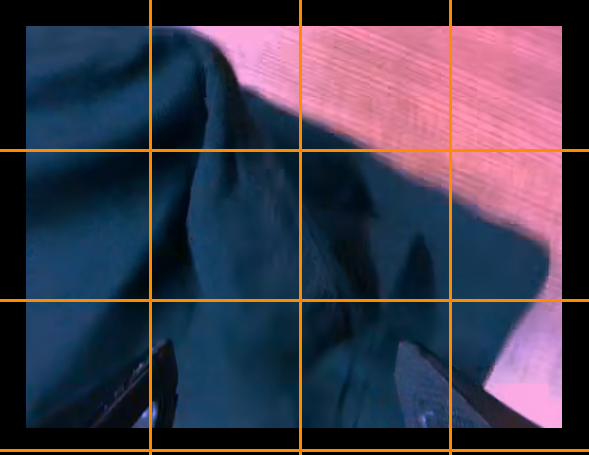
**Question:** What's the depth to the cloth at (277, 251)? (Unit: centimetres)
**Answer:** 14.8 cm, roughly.

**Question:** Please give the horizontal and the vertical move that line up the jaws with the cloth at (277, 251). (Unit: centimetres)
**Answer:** That's 0.7 cm to the left and 0.0 cm up.

